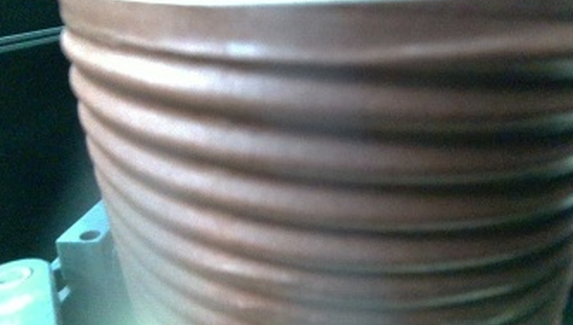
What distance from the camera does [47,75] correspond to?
3.771 feet

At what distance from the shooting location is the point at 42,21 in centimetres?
113.2

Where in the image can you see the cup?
(356,194)

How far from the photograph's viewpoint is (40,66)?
44.76 inches

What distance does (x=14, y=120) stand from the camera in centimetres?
109.1

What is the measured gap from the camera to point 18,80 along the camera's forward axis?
1095mm

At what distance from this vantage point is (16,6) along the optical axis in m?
1.07
